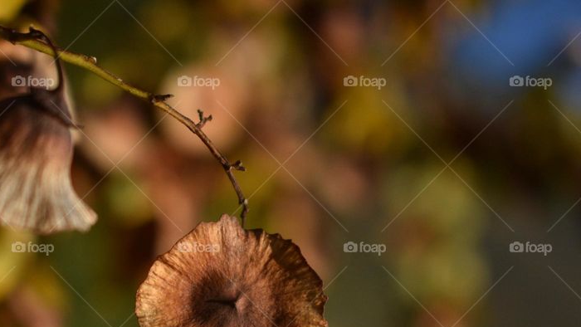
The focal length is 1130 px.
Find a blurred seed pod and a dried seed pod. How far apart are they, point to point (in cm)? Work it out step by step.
Blurred seed pod: pixel (11, 153), depth ≈ 15.1 cm
Dried seed pod: pixel (231, 313), depth ≈ 14.2 cm
Offset across the image ≈ 3.6 cm
Depth offset = 15.1 − 14.2 = 0.9 cm
Distance = √(offset across the image² + depth offset²) = √(3.6² + 0.9²) = 3.7 cm
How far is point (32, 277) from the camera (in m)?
0.226
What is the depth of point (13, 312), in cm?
22.6
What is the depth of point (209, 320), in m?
0.144
